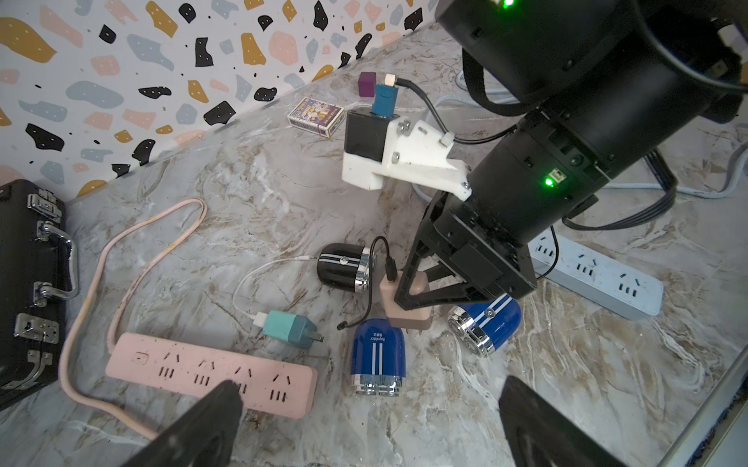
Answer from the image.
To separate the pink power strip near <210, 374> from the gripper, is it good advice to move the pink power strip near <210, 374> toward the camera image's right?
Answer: no
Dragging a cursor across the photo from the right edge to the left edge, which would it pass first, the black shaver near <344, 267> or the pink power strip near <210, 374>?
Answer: the black shaver
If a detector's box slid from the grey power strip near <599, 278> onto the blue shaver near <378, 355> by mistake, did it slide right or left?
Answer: left
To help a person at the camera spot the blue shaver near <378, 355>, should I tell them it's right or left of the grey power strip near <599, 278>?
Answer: left
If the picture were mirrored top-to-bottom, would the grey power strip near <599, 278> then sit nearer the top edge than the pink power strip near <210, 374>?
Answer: no
